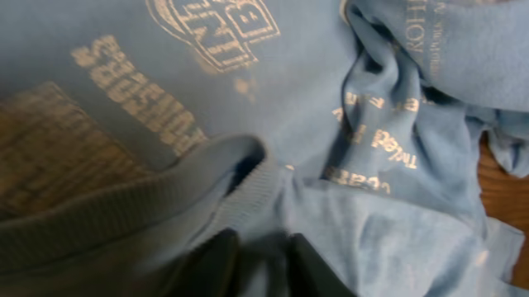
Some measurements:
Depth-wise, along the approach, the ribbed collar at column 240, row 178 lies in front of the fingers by 0.7 in.
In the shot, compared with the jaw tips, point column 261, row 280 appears lower.
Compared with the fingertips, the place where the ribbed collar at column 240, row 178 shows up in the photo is higher.
